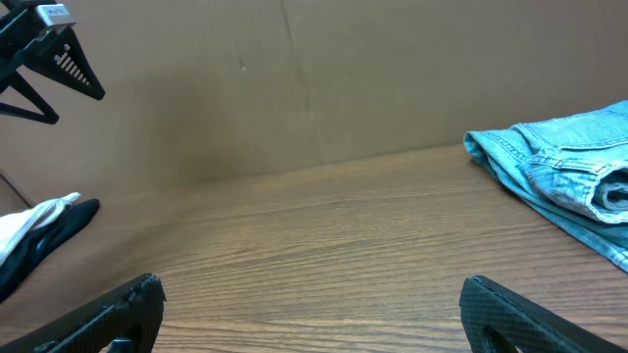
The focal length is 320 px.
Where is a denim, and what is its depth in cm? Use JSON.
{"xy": [556, 158], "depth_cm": 33.6}
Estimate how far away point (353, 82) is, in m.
0.561
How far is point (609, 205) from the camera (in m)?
0.289
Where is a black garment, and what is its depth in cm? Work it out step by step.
Pixel: (42, 240)
Edge pixels: (31, 232), (50, 252)
Apparent size = sqrt((50 - 31)**2 + (252 - 232)**2) = 28 px
Actual size ~ 5.3 cm
Depth = focal length * actual size / apparent size = 320 * 5.3 / 28 = 60.6 cm
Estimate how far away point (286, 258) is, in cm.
41.1
